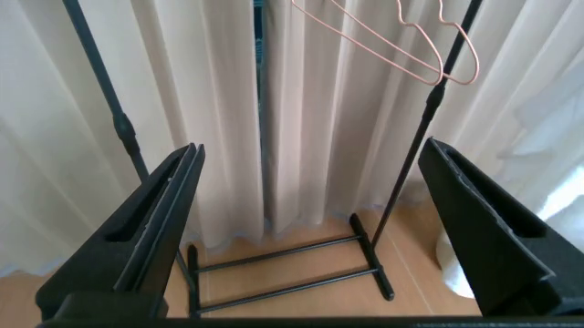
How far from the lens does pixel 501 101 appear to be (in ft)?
3.77

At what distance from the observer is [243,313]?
3.724 feet

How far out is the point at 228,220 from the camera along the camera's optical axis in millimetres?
1280

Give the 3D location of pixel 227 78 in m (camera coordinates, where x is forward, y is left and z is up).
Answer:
(0.815, 0.168, 0.231)

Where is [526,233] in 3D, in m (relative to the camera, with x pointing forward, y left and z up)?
(0.133, -0.107, -0.032)

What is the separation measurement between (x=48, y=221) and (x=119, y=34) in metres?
0.78

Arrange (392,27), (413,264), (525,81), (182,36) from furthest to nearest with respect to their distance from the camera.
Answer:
1. (413,264)
2. (525,81)
3. (392,27)
4. (182,36)

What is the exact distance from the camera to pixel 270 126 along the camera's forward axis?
931 mm

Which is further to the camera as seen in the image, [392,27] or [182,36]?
[392,27]

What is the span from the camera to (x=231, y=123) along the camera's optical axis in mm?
928

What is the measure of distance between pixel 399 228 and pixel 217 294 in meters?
0.88

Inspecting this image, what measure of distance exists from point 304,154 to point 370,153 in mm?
255

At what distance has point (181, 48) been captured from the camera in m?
0.71

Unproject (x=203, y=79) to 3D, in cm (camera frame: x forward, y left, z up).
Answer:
(80.8, 23.0, 22.6)

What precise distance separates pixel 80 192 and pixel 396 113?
1.12 m

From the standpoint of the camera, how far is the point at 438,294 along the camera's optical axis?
3.954 ft

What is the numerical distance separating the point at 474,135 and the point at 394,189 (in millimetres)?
555

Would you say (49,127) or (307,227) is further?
(307,227)

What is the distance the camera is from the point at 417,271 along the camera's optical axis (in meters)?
1.27

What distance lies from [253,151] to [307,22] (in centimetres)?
41.5

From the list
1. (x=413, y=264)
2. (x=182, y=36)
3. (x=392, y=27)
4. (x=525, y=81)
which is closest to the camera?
(x=182, y=36)

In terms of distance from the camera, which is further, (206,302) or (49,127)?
(206,302)

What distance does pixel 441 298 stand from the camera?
3.915 ft
